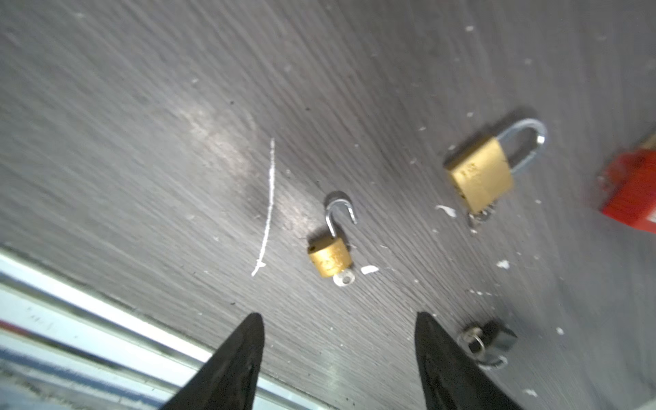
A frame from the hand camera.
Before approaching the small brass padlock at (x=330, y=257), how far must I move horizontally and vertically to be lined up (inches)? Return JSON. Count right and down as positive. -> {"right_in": -0.1, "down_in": 0.0}
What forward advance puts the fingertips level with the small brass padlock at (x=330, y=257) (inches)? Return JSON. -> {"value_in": 1.6}
